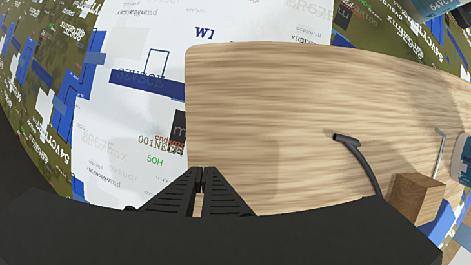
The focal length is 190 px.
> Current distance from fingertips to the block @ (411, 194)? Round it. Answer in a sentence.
The distance separating the block @ (411, 194) from the fingertips is 17cm.
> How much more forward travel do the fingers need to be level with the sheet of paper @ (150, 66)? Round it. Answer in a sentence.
To be level with the sheet of paper @ (150, 66), the gripper must still advance 4cm.
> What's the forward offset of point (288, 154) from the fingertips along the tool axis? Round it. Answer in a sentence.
Along the gripper's pointing direction, point (288, 154) lies ahead of the fingertips by 2cm.
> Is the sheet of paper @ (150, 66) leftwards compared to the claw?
Yes
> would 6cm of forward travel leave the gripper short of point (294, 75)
No
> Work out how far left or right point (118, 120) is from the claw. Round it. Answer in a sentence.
The left-right offset of point (118, 120) with respect to the end effector is 8cm to the left.
